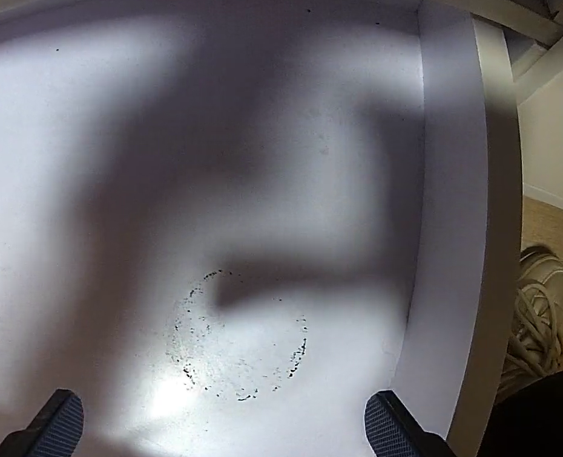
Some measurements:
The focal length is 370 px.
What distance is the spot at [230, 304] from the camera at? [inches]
approx. 6.7 in
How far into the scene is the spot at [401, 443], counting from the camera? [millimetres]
approx. 83 mm
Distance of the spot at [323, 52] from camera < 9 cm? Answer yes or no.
no
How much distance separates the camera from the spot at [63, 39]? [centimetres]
approx. 18.5 cm
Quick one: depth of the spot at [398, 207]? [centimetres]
approx. 16.8 cm
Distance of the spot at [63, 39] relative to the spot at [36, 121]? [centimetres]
approx. 5.9 cm
